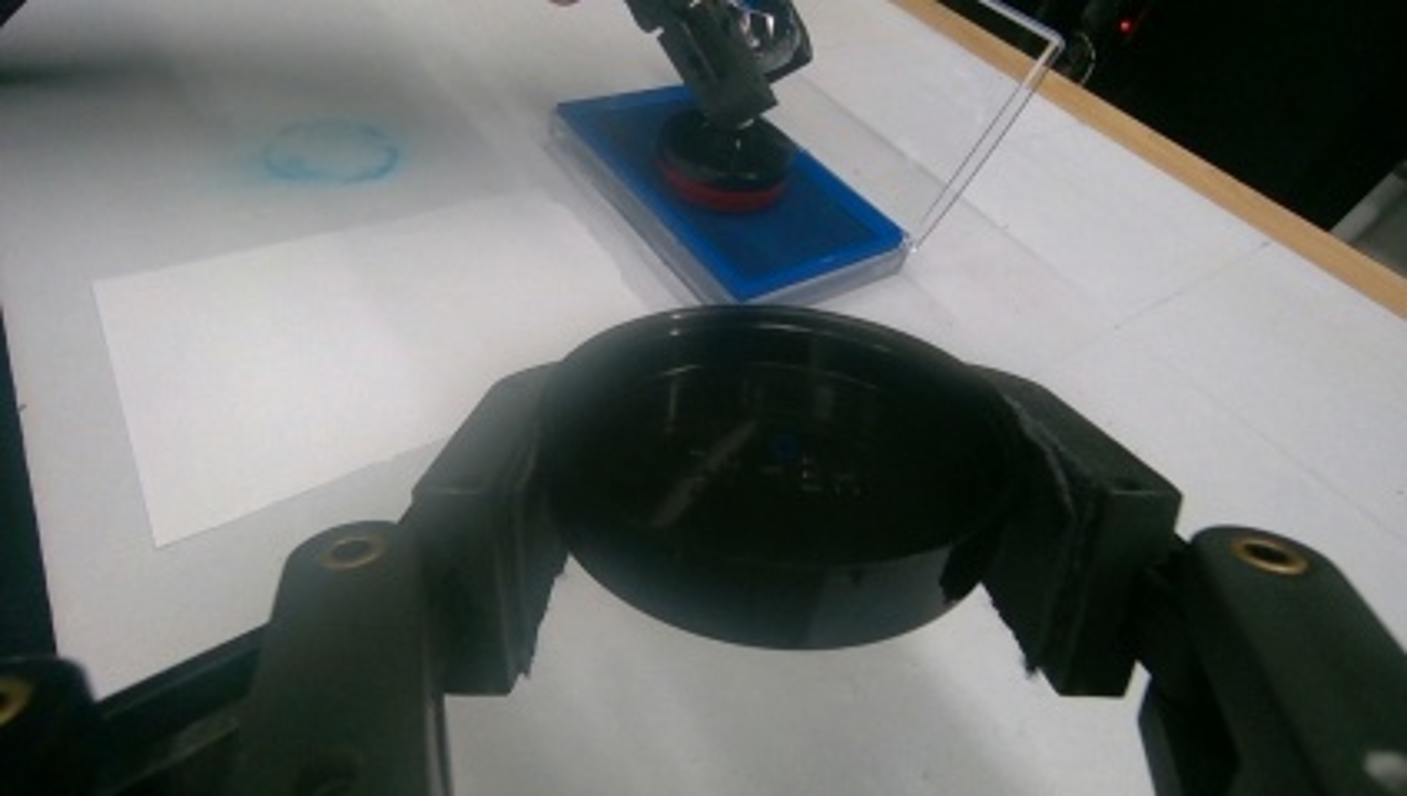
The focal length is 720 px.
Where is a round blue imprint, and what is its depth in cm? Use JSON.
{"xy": [340, 154], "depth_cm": 28.1}
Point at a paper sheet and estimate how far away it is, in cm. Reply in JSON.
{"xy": [310, 353], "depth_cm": 21.4}
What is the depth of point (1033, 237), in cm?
32.8
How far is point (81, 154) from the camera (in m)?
0.257
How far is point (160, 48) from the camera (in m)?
0.309
